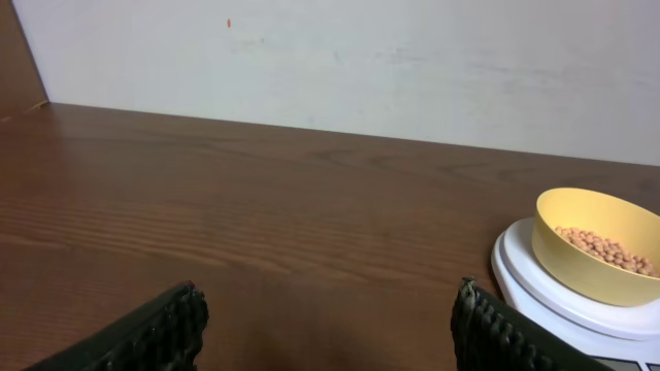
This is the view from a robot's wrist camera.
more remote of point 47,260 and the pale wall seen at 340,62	pale wall seen at 340,62
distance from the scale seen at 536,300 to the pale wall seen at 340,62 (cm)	43.5
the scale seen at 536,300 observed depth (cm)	28.3
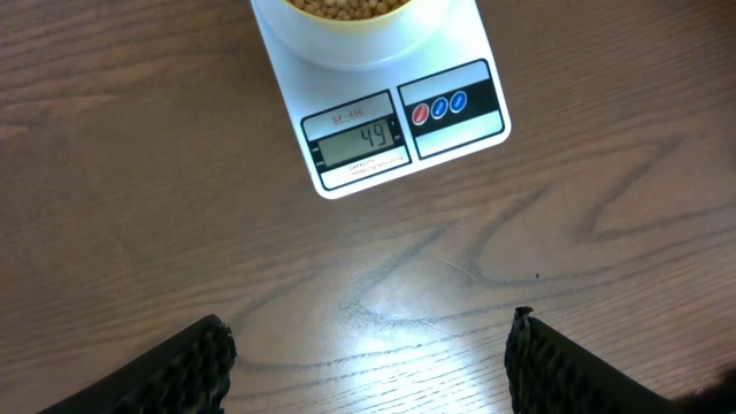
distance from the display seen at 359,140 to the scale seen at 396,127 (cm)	2.8
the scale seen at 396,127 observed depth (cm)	27.0
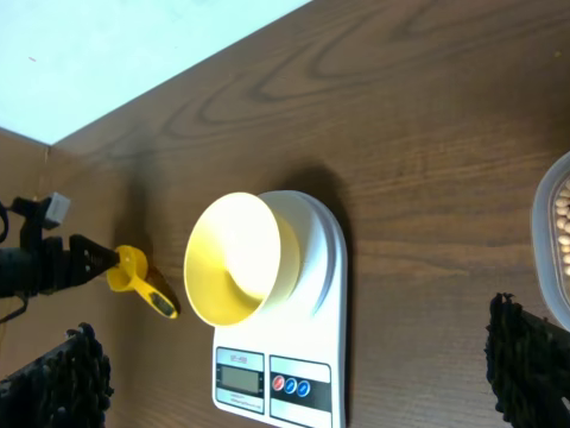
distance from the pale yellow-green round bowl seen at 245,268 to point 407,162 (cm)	18.4
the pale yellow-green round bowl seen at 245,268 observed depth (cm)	38.4
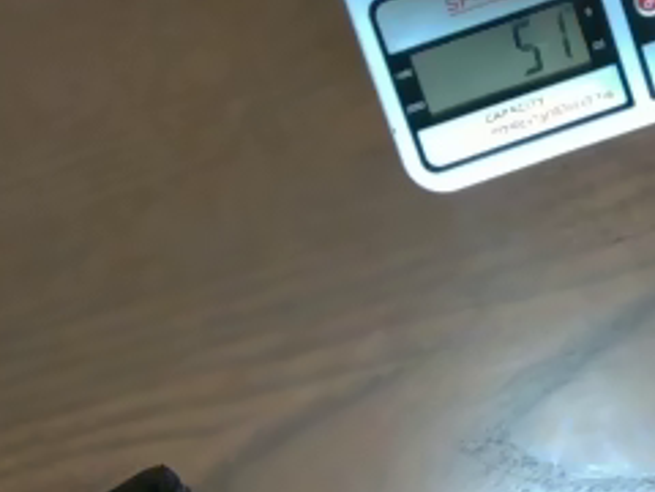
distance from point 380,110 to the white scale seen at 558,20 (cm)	6.5
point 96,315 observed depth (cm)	31.6
